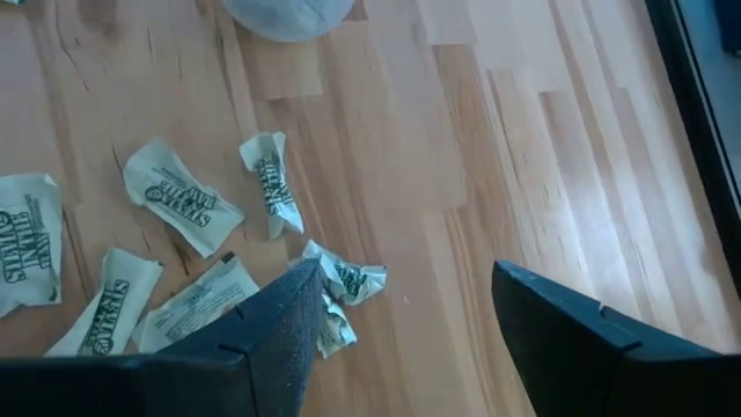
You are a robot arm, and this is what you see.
How much more forward travel do the fingers need to be level with the pale green sachet located at column 163, row 189?
A. 2.9cm
B. 1.7cm
C. 8.3cm
D. 4.9cm
Answer:
C
Sideways move to line up with the pale green sachet located at column 163, row 189, please.
A. right: 11.7cm
B. left: 11.7cm
Answer:
B
